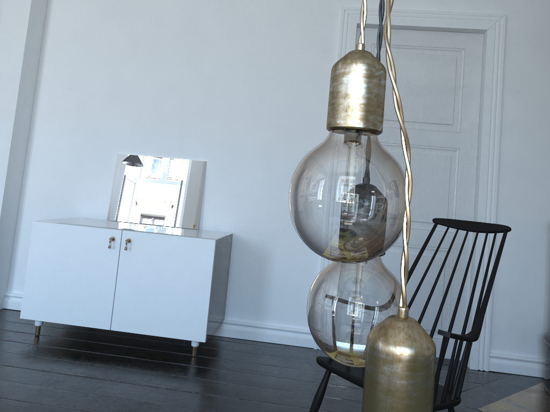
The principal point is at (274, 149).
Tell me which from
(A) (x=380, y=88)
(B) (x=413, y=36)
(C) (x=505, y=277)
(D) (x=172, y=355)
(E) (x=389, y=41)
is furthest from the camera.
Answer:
(B) (x=413, y=36)

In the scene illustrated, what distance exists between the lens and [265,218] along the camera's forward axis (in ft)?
11.3

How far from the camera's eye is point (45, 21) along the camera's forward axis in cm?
379

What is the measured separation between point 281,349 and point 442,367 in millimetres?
1079

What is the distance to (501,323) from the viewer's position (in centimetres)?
320

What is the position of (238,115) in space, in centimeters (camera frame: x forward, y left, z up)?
(354, 28, 26)

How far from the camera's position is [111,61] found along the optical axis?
3.69 metres

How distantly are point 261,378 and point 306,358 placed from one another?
489 millimetres

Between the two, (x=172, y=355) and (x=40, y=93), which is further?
(x=40, y=93)

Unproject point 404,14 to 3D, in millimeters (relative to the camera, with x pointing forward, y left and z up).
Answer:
(3463, -946, 993)

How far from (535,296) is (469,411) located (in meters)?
1.08

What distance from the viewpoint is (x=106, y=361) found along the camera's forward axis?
272 centimetres

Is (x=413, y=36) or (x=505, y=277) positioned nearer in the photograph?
(x=505, y=277)

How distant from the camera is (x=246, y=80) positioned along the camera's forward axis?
11.7 ft

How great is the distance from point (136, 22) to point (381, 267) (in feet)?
12.2

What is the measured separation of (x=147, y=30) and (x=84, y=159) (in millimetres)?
1115

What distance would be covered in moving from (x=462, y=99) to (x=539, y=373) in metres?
1.91

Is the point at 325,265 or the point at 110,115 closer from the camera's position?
the point at 325,265

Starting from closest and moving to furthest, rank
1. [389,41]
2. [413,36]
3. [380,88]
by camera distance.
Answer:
1. [389,41]
2. [380,88]
3. [413,36]

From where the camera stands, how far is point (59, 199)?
3.62 metres

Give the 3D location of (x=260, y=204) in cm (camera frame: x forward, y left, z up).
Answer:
(346, 10, -40)

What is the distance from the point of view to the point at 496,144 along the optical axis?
3.30m

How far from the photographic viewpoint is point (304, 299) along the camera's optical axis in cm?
335
